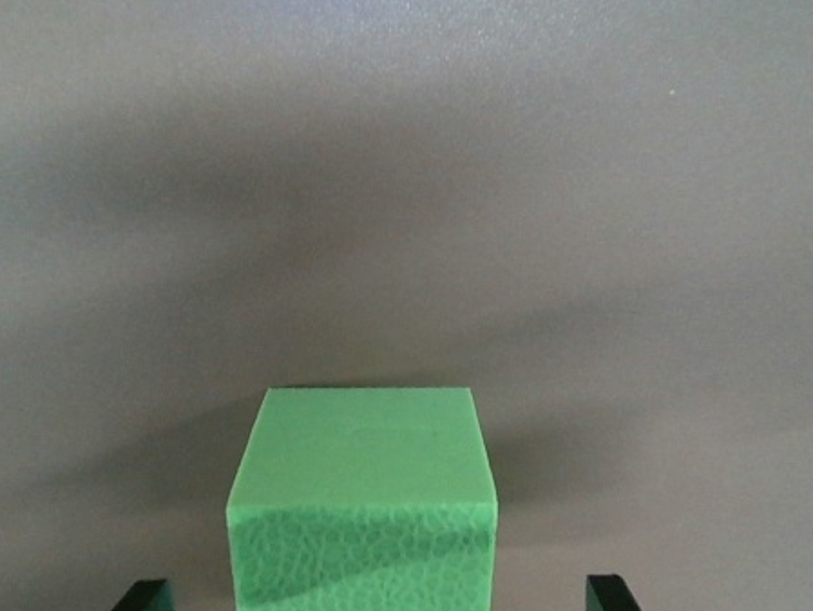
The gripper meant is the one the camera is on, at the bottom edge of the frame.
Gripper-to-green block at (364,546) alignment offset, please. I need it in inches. Lining the jaws up with the green block at (364,546) requires a translation of 0.1 inches to the left and 0.4 inches up.
